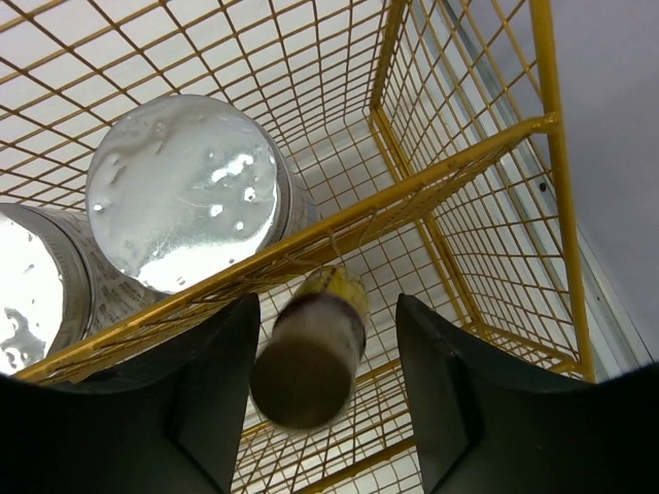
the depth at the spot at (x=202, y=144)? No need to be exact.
112 mm

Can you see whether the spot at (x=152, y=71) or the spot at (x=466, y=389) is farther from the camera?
the spot at (x=152, y=71)

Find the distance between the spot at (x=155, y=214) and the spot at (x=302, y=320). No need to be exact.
50 mm

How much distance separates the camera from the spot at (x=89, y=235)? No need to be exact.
130 mm

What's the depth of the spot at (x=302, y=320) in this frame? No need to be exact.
118 mm

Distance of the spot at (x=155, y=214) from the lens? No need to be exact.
111 mm

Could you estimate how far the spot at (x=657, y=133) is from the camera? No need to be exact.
218 mm

